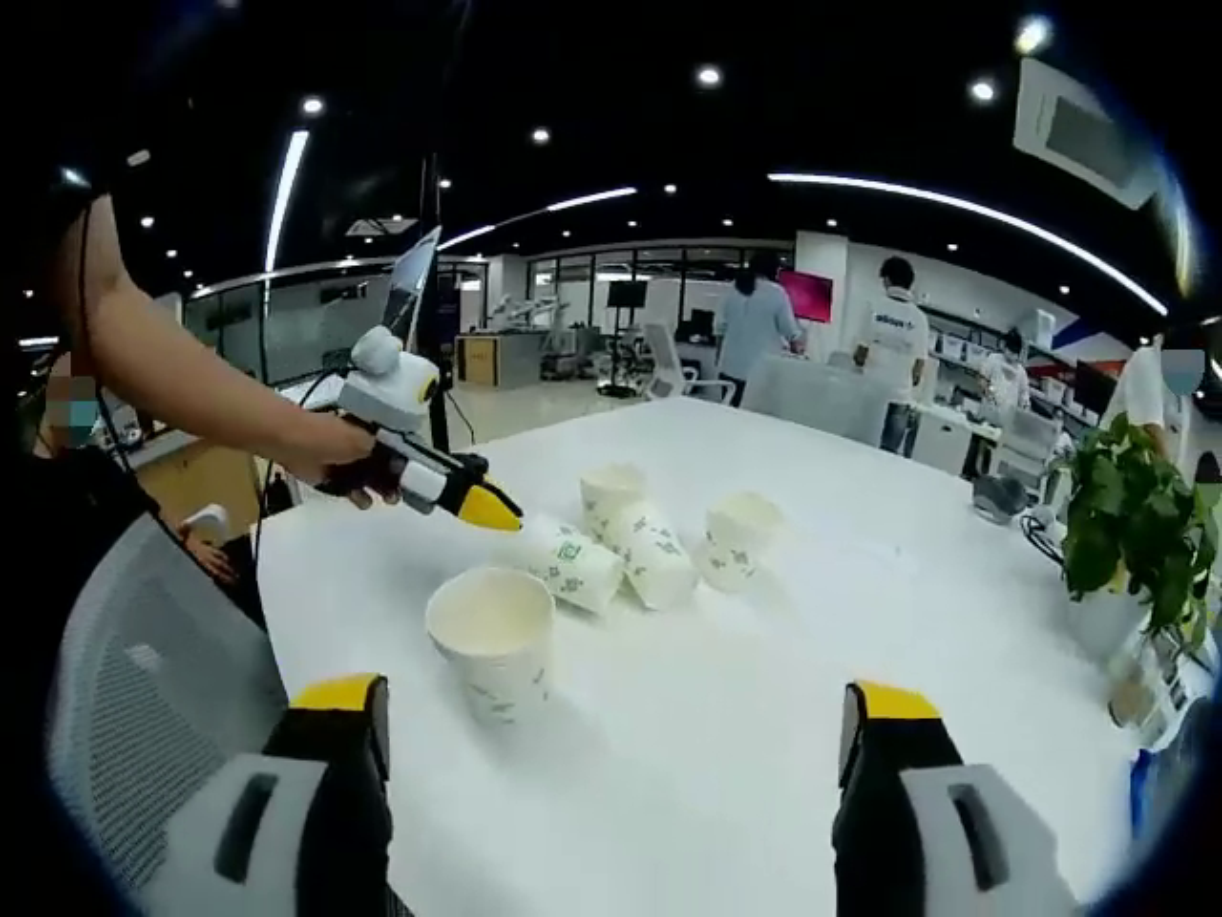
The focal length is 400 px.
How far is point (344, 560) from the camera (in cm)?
37.7
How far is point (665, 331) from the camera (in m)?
2.069
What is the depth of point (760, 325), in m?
2.150
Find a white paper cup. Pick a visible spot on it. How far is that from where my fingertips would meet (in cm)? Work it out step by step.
Where the fingertips would meet: pixel (645, 653), depth ~ 12.8 cm
White paper cup: pixel (659, 568), depth ~ 33.5 cm
Forward = object depth - fingertip depth = 33.5 - 12.8 = 20.7 cm
Right of the fingertips ~ 2.9 cm
Down from the fingertips ~ 1.1 cm
Straight-line distance = sqrt(forward**2 + right**2 + down**2) = sqrt(20.7**2 + 2.9**2 + 1.1**2) = 20.9 cm
